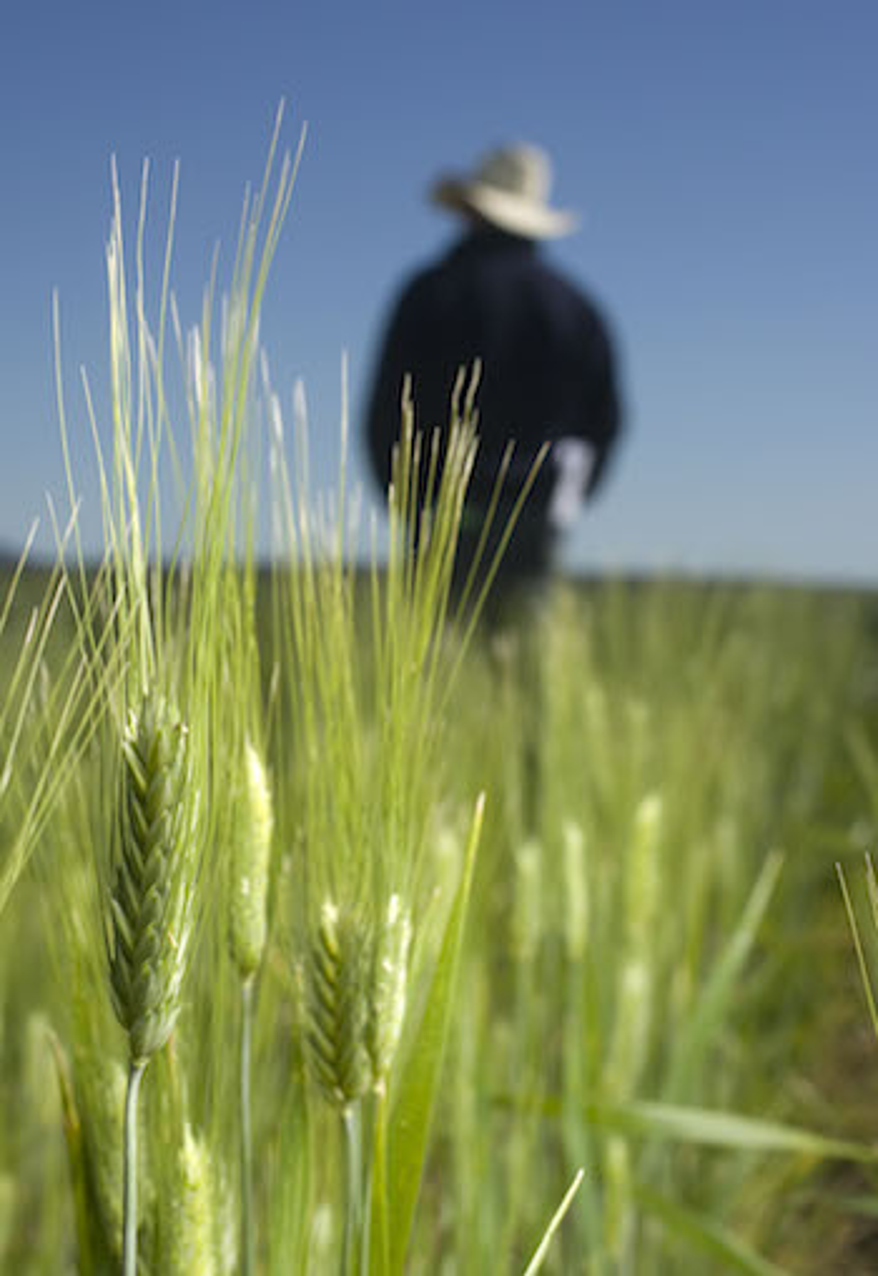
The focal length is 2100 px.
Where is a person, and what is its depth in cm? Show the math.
Position in the image: (513, 362)
Edge pixels: (487, 156), (523, 582)
Apparent span = √((523 − 487)² + (582 − 156)²) = 428 px
True span ≈ 101.3 cm
Distance = focal length × true span ÷ apparent span = 2100 × 101.3 ÷ 428 = 497.0 cm
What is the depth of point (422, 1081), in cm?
174.3
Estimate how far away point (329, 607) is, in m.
1.75
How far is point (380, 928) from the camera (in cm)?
174.9
